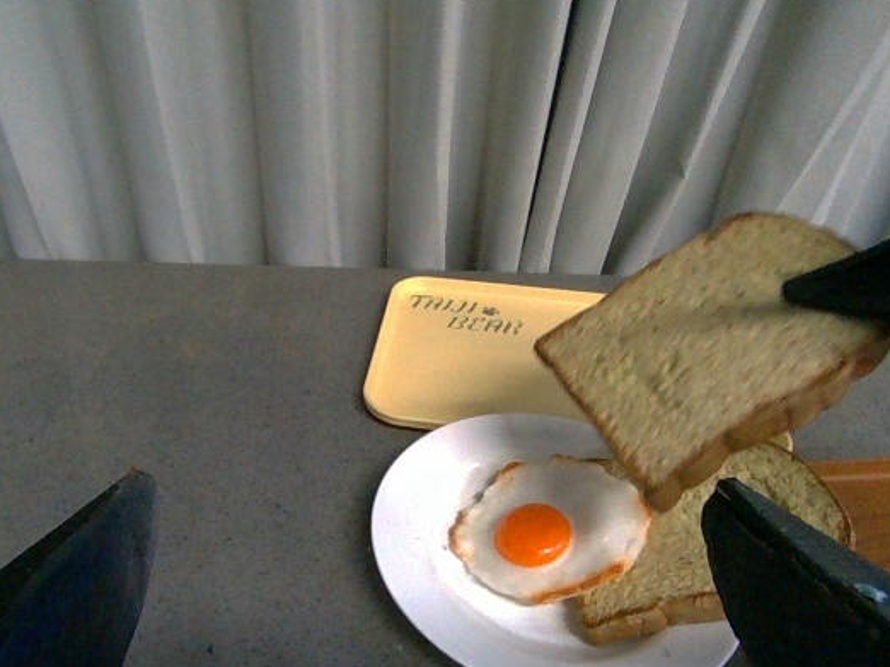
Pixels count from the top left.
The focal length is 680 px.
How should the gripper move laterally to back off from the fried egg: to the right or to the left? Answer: Left.
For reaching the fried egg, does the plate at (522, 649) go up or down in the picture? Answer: Up.
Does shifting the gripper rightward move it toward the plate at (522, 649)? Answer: Yep.
